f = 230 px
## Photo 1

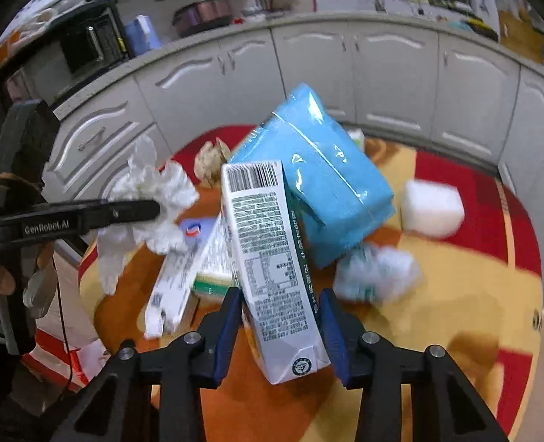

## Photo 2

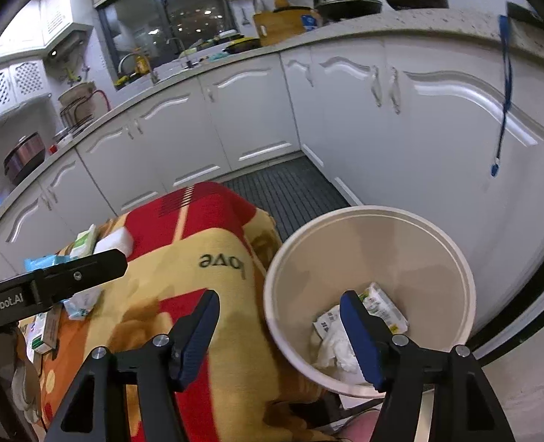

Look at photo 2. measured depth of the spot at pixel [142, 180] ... 1.316 m
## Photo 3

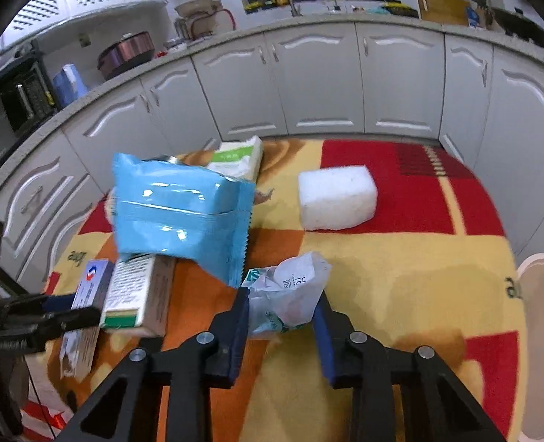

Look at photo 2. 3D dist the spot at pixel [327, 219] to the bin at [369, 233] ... 0.079 m
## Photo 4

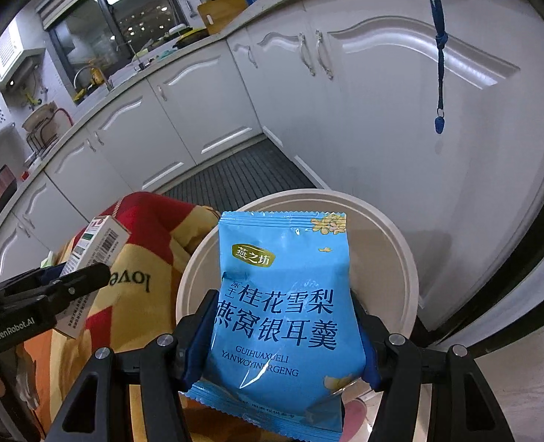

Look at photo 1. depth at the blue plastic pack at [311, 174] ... 0.138 m
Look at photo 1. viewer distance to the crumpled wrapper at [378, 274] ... 0.127 m
